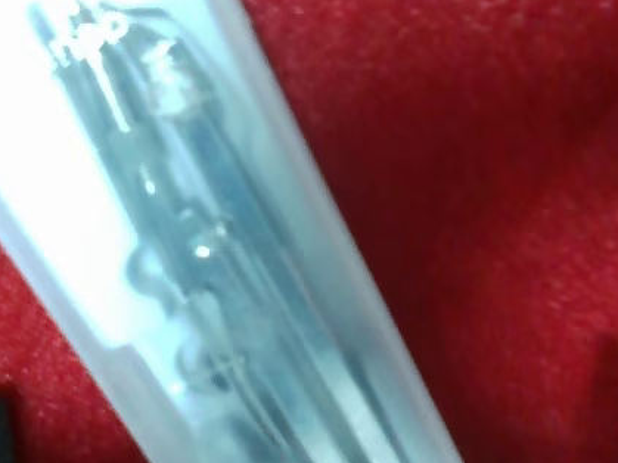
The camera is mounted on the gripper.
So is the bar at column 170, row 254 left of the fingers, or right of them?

Left.

